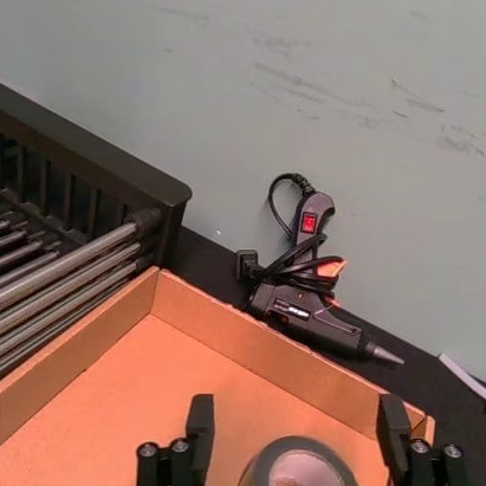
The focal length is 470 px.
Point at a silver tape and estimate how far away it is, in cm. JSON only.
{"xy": [297, 470], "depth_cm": 24.4}
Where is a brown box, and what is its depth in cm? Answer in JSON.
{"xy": [32, 465], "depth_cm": 22.3}
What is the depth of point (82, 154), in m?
0.299
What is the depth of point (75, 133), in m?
0.317
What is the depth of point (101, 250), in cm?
24.9
